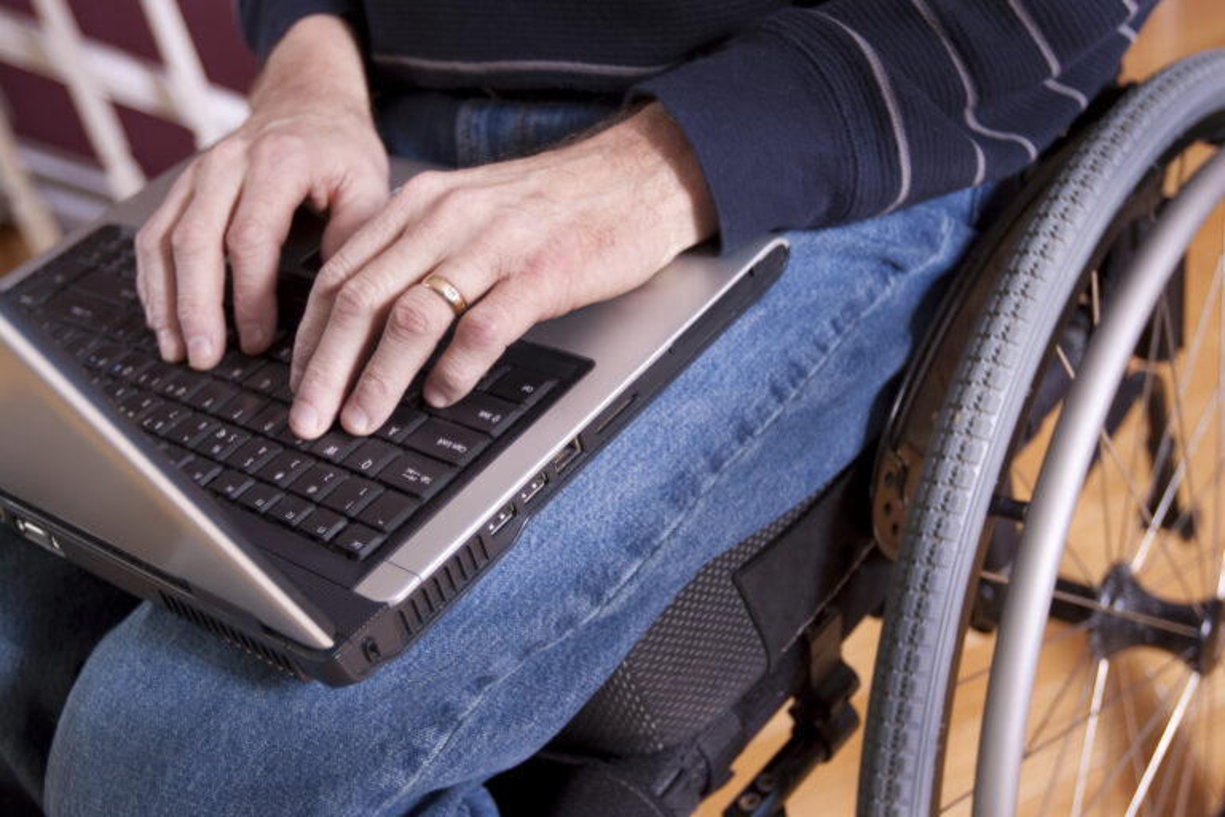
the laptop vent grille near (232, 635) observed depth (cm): 62.9
